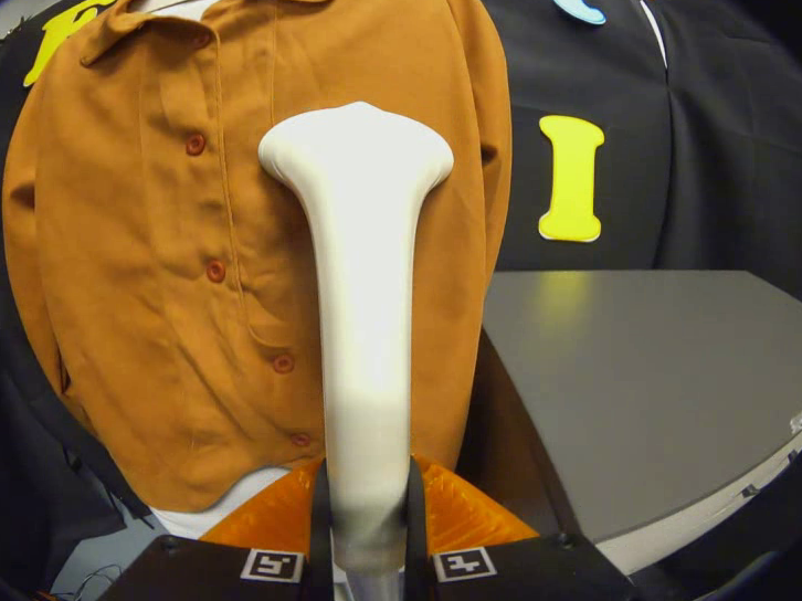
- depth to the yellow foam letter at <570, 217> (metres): 0.67
